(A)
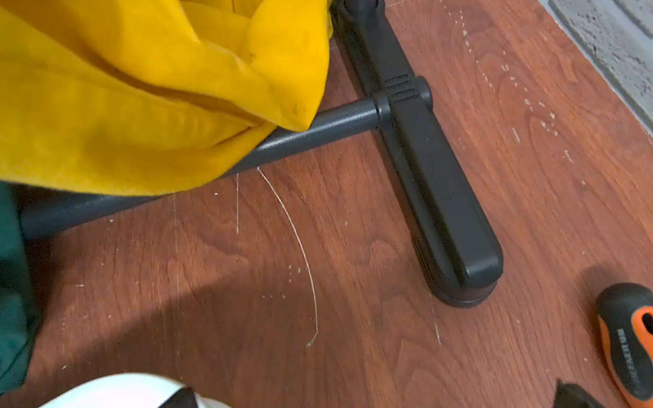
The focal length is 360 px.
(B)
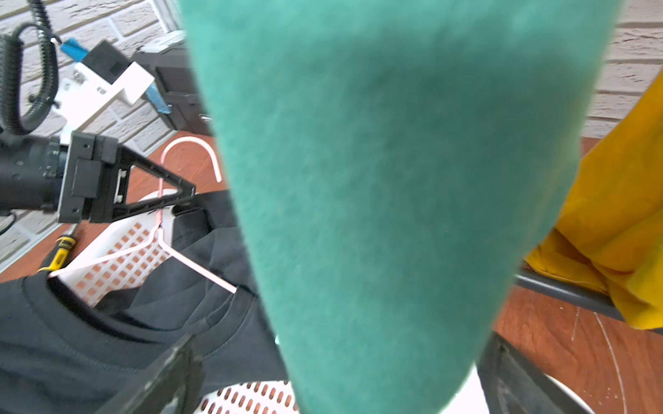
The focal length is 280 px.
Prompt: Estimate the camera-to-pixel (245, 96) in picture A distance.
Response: The depth is 15.9 cm.

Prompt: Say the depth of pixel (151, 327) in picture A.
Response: Its depth is about 22.0 cm.

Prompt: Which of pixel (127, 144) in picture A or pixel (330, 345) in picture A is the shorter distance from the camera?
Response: It's pixel (127, 144) in picture A.

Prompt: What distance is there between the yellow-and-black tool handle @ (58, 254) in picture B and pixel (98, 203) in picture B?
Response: 33.7 cm

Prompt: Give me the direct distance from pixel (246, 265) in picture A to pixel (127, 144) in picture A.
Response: Estimated: 12.0 cm.

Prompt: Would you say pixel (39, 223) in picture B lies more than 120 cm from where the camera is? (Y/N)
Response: N

